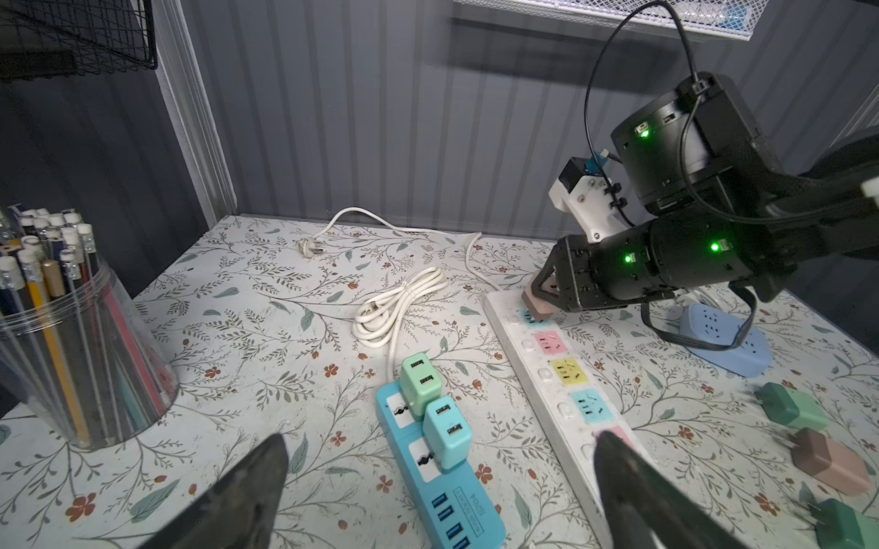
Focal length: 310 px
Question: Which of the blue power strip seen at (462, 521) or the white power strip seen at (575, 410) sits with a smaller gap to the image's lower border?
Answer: The blue power strip.

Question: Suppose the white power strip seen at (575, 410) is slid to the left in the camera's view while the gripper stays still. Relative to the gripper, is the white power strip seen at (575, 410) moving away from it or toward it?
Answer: Toward it.

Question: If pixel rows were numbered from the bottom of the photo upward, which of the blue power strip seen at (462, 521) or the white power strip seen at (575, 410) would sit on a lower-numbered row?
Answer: The blue power strip.

